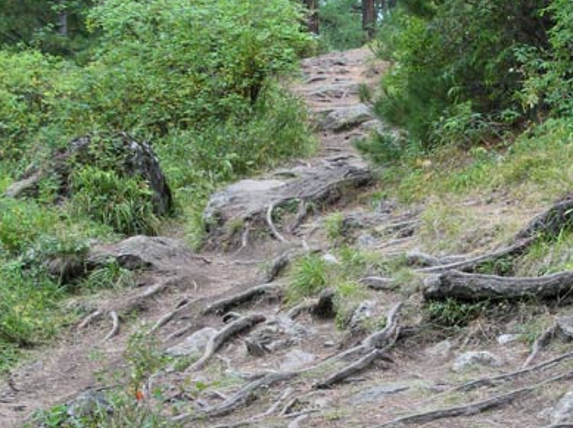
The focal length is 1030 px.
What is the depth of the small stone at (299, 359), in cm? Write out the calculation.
Endpoints: (281, 361), (314, 361)
Actual span ≈ 22.2 cm
Span in the image = 314 - 281 = 33 px
Distance from the camera = focal length × actual span / span in the image = 1030 × 22.2 / 33 = 692.9 cm
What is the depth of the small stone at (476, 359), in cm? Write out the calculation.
Endpoints: (452, 366), (500, 360)
Actual span ≈ 28.9 cm
Span in the image = √((500 - 452)² + (366 - 360)²) = 48 px
Distance from the camera = focal length × actual span / span in the image = 1030 × 28.9 / 48 = 620.1 cm
